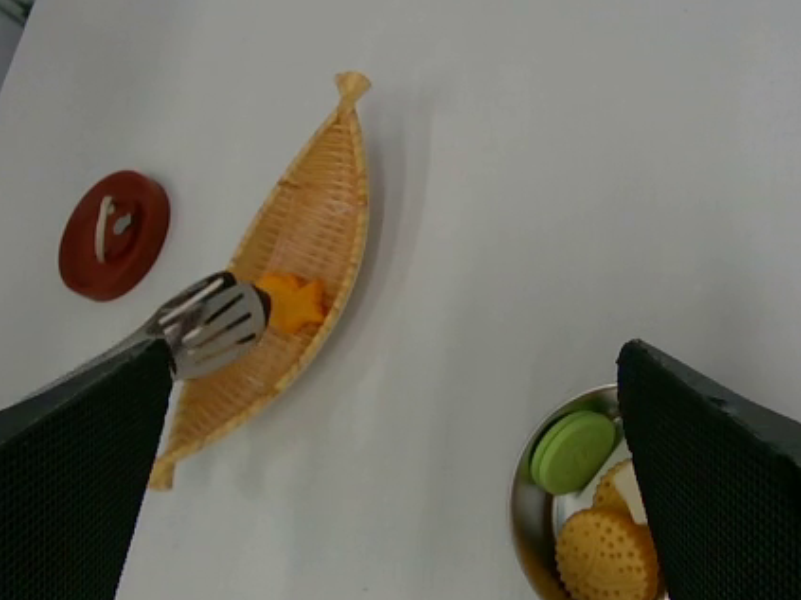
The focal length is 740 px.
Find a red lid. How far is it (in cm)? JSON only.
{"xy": [114, 233], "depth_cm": 61.4}
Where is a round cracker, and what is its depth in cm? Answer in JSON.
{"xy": [603, 549], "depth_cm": 31.8}
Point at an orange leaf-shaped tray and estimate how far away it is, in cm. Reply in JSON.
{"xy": [307, 228], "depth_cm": 51.0}
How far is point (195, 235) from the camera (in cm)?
59.1
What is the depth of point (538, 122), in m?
0.47
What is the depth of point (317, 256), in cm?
50.2
